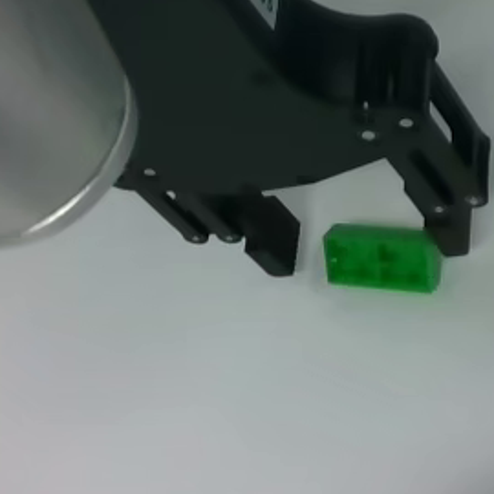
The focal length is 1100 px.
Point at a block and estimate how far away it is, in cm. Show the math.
Location: (383, 262)
Edges: (325, 251), (441, 263)
Size in the image = √((441 - 325)² + (263 - 251)²) = 117 px
Real size ≈ 3.4 cm
Distance = focal length · real size / size in the image = 1100 · 3.4 / 117 = 32.0 cm
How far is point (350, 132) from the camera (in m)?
0.243
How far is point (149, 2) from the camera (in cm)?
20.0
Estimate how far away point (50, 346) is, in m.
0.349
